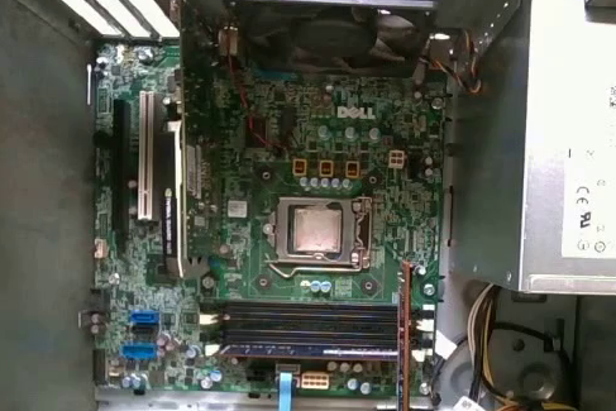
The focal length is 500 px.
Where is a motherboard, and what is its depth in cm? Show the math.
Position in the image: (267, 202)
Edges: (96, 198), (441, 215)
Size in the image = √((441 - 96)² + (215 - 198)²) = 345 px
True size ≈ 24.4 cm
Distance from the camera = focal length · true size / size in the image = 500 · 24.4 / 345 = 35.4 cm
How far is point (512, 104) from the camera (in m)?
0.231
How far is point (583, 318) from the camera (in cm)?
36.5
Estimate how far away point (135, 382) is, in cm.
34.9
